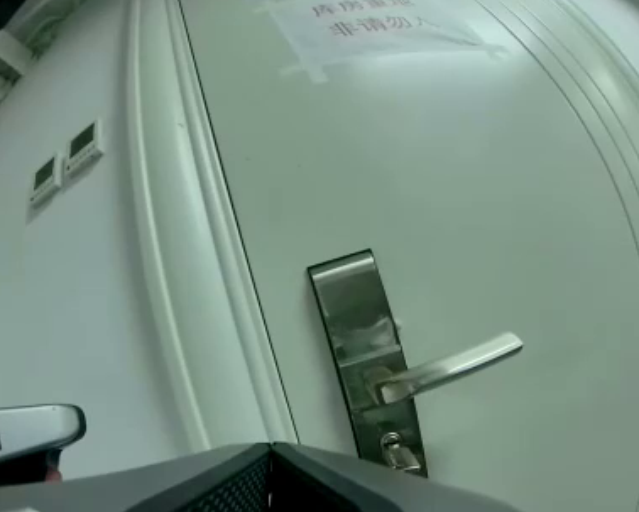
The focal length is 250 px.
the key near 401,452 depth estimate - 209 millimetres
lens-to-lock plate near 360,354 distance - 238 millimetres
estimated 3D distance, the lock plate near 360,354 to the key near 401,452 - 112 millimetres
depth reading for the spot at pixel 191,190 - 290 millimetres
